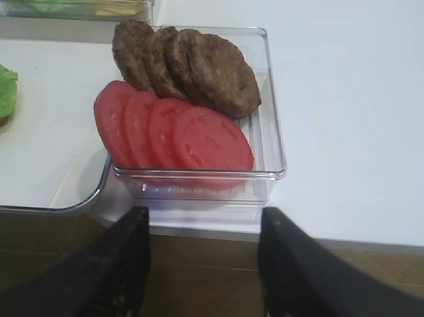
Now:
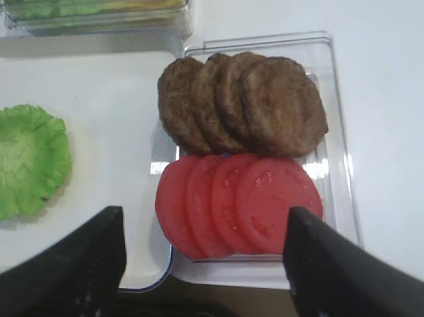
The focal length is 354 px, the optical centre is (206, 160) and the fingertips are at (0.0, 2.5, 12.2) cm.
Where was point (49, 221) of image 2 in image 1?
out of view
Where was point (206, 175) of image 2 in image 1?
[146, 108]
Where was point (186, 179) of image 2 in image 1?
[128, 98]
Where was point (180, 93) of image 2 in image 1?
[133, 39]
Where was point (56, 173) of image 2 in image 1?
out of view
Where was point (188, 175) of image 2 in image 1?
[130, 96]
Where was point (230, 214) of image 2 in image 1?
[166, 139]
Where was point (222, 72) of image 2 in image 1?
[173, 37]
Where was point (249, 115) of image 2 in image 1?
[193, 64]
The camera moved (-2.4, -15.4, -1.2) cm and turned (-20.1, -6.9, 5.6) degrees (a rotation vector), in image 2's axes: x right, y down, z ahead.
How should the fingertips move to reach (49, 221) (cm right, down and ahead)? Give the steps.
Same point in image 1: out of view, so can't triangulate
Depth by eye ≈ 33.9 cm
Right of the camera = (x - centre x) × depth / focal length = (49 - 206) × 33.9 / 354 = -15.0 cm
Down from the camera = (y - centre y) × depth / focal length = (221 - 160) × 33.9 / 354 = 5.8 cm
From the fingertips = (right, down, depth) - fingertips = (-15.0, 5.8, 33.9) - (0.0, 2.5, 12.2) = (-15.0, 3.3, 21.7) cm
If I closed now, would that point be between the fingertips? no
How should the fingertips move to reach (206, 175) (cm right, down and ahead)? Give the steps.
Same point in image 1: (146, 108)
Lens distortion: small
Corrected for the turn = (146, 108) rotated by (20.1, 6.9, -5.6) degrees = (173, -25)
Disparity in y = -25 - 175 = -200 px
Pixels from centre = -25 - 160 = -185 px
Depth = (focal length × move down - pixels from centre × move ahead) / disparity = (354 × (-15.4) - (-185) × (-1.2)) / (-200) = (-5451.6 - 222) / (-200) = -5673.6 / (-200) = 28.4 cm
Right of the camera = (x - centre x) × depth / focal length = (206 - 206) × 28.4 / 354 = 0.0 cm
Down from the camera = (y - centre y) × depth / focal length = (175 - 160) × 28.4 / 354 = 1.2 cm
From the fingertips = (right, down, depth) - fingertips = (0.0, 1.2, 28.4) - (0.0, 2.5, 12.2) = (0.0, -1.3, 16.2) cm
If I closed now, would that point be between the fingertips? no
